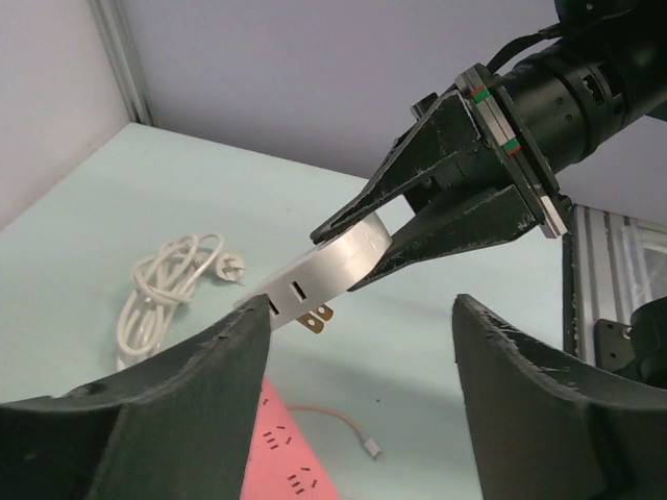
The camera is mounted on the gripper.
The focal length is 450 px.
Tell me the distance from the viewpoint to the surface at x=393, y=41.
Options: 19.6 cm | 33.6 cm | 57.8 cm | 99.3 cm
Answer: 57.8 cm
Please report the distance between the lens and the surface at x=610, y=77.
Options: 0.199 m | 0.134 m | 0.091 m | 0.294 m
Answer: 0.199 m
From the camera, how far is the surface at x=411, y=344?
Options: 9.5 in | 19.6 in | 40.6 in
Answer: 19.6 in
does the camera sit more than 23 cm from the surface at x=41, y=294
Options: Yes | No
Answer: Yes
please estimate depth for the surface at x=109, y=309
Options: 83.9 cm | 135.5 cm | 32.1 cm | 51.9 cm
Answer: 51.9 cm
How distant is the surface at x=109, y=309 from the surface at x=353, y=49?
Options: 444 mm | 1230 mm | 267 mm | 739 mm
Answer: 444 mm
